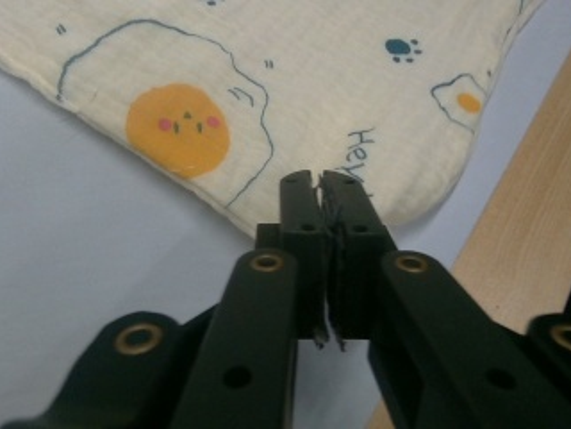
The extra depth of the spot at (x=473, y=38) over the spot at (x=197, y=270) is 67 millimetres.
The picture puts the spot at (x=306, y=311) at a depth of 86 millimetres.
The camera sees the spot at (x=505, y=240) at a depth of 142 millimetres.
The range from the camera to the spot at (x=289, y=115) is 138 millimetres.
The range from the camera to the spot at (x=118, y=81) is 140 millimetres.
In camera coordinates, the spot at (x=379, y=356) has a depth of 79 millimetres.
